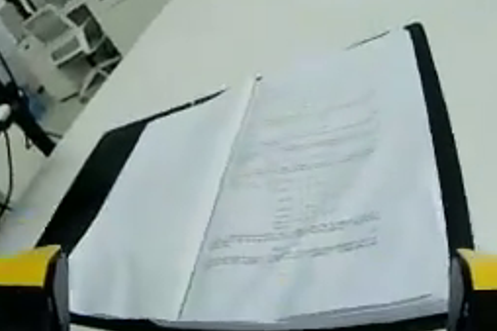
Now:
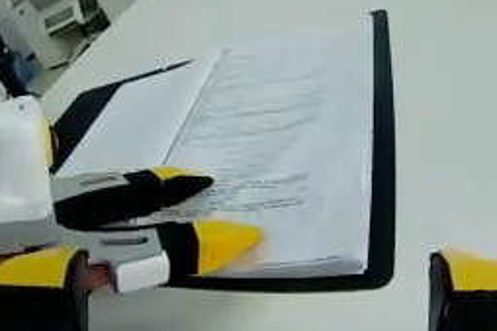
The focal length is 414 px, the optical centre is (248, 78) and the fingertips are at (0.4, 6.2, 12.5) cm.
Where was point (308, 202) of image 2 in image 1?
[382, 243]
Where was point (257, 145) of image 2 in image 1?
[313, 183]
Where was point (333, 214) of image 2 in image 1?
[411, 254]
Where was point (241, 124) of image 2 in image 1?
[291, 160]
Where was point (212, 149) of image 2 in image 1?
[264, 190]
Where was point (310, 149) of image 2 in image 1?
[373, 184]
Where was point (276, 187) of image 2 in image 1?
[345, 228]
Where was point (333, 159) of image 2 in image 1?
[401, 194]
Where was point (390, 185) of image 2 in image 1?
[463, 215]
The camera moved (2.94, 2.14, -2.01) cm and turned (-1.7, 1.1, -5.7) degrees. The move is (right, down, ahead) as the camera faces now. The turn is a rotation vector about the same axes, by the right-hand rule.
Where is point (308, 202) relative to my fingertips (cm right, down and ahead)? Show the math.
Match in image 1: (382, 243)
Lens distortion: too large to triangulate
Estimated depth ≈ 25.4 cm
Right of the camera ≈ 3.8 cm
Down from the camera ≈ 7.9 cm
Offset = (right, down, depth) − fingertips = (3.8, 7.9, 25.4) − (0.4, 6.2, 12.5) = (3.4, 1.7, 12.9) cm
Between the fingers? no
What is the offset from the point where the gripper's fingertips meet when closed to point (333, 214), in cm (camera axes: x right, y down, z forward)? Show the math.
Match in image 1: (411, 254)
Lens distortion: too large to triangulate
Estimated depth ≈ 23.7 cm
Right of the camera ≈ 5.2 cm
Down from the camera ≈ 8.2 cm
Offset = (right, down, depth) − fingertips = (5.2, 8.2, 23.7) − (0.4, 6.2, 12.5) = (4.8, 2.0, 11.2) cm
Between the fingers? no
